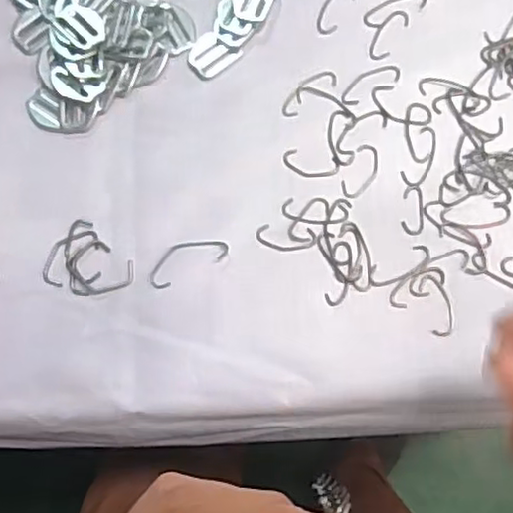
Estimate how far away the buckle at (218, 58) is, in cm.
40.0
